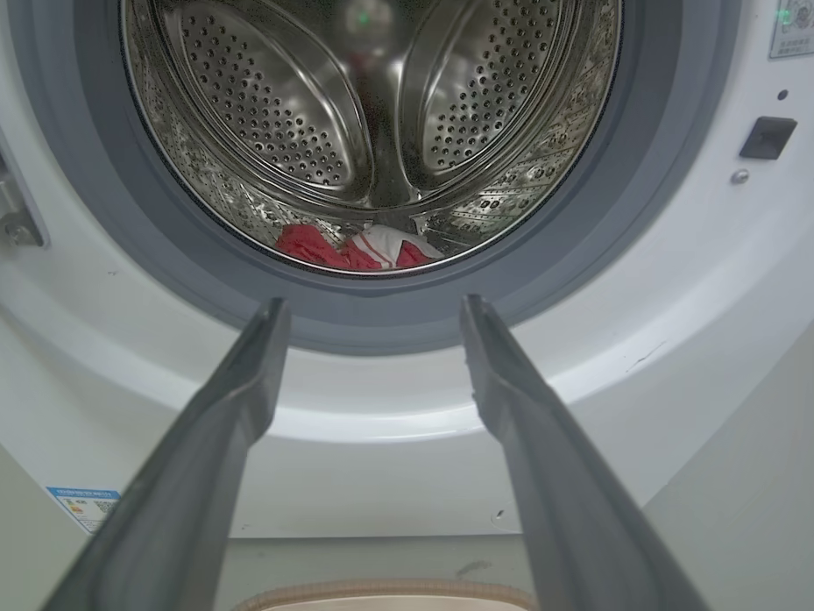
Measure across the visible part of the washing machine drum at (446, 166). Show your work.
Physical span ≈ 33.3 cm
Endpoints: (62, 166), (687, 166)
Span in pixels = 687 - 62 = 625 px
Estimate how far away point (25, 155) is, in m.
0.22
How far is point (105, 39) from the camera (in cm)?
21.4
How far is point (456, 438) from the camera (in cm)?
35.1
